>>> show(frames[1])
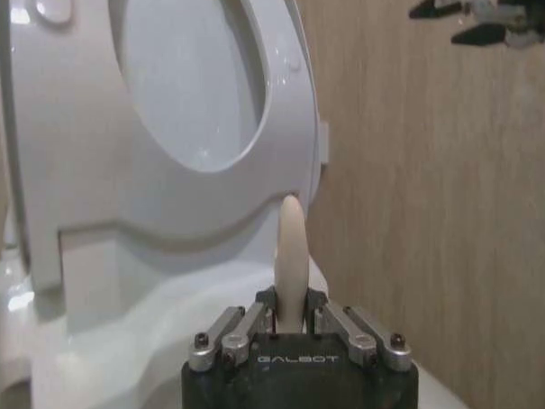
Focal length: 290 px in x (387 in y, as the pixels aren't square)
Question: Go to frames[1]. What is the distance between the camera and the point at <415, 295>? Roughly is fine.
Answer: 69 cm.

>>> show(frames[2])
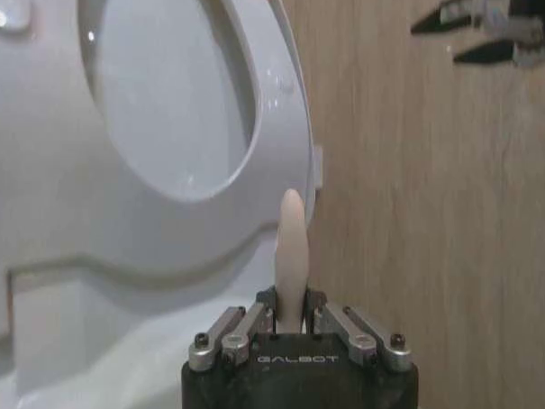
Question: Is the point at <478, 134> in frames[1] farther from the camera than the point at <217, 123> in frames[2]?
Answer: Yes.

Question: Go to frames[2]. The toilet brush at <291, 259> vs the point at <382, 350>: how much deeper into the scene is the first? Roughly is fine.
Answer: 6 cm.

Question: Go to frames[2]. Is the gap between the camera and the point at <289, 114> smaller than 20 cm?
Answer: No.

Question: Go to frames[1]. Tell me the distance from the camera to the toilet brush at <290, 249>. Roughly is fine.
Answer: 17 cm.

